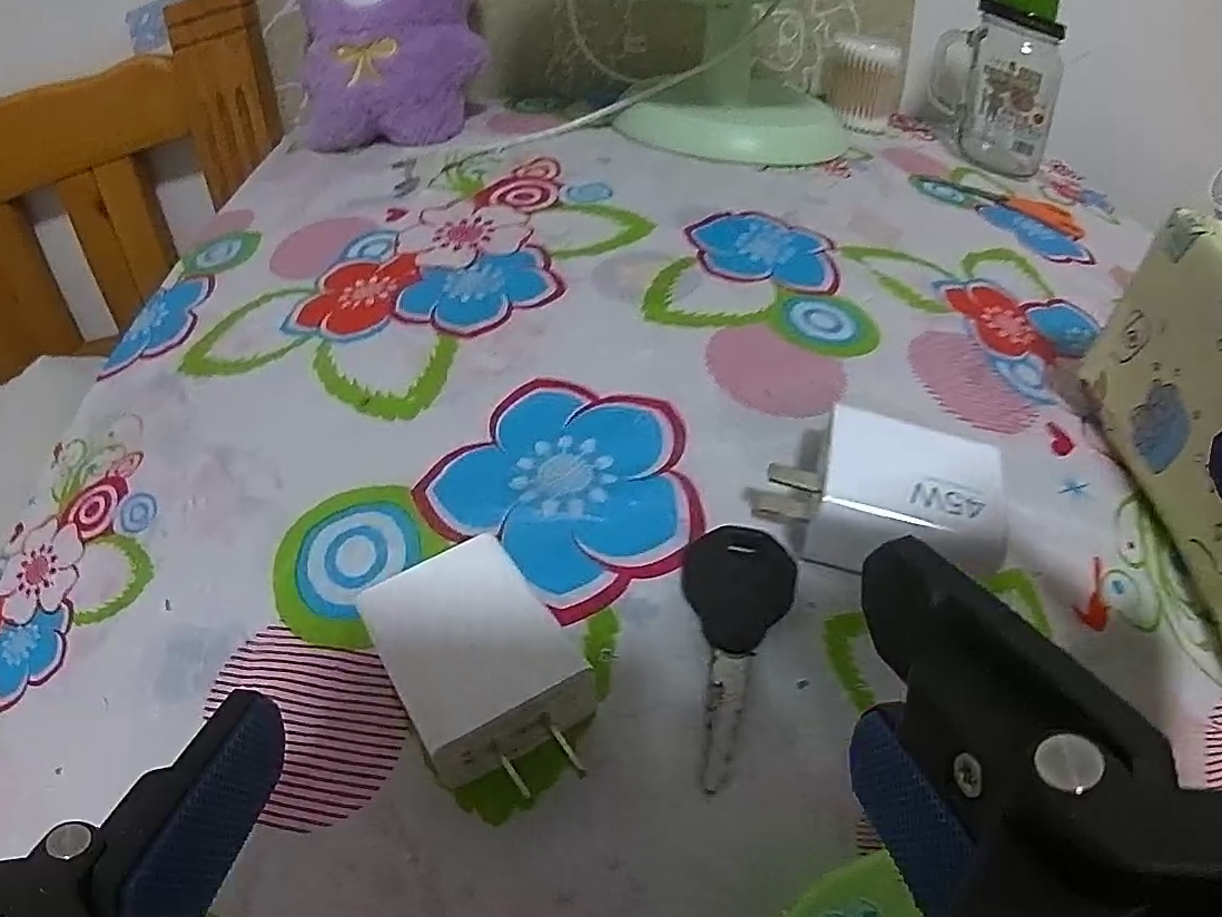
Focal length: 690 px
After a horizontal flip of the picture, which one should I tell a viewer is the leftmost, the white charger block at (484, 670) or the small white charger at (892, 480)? The small white charger
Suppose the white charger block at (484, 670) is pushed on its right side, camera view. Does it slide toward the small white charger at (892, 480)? No
